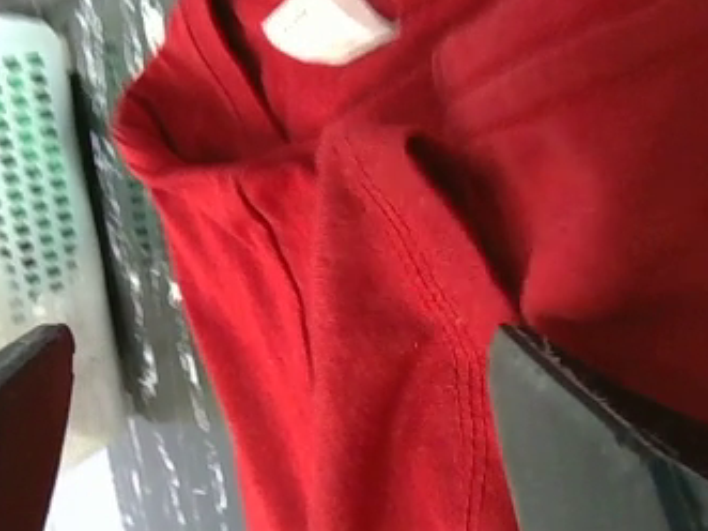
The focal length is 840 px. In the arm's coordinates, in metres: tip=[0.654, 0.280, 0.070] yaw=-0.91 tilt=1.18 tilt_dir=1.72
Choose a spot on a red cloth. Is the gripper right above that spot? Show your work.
Red cloth: at (653, 131)
Going straight down, the gripper lands at: (443, 299)
Gap right in the image ≈ 0.042 m
Gap up in the image ≈ 0.044 m
Image right, in the arm's axes = (cos(yaw), sin(yaw)) = (cos(-0.91), sin(-0.91)) = (0.614, -0.790)
Image up, in the arm's axes = (-sin(yaw), cos(yaw)) = (0.790, 0.614)
Move = gap right * image right + gap up * image up = 0.042 * (0.614, -0.790) + 0.044 * (0.790, 0.614) = (0.061, -0.006) m
New position = tip + move = (0.654, 0.280) + (0.061, -0.006) = (0.715, 0.274) m
Distance to move = sqrt(0.061^2 + (-0.006)^2) = 0.061 m
Lined up (within 0.02 m)? 0.061 >= 0.02, so no
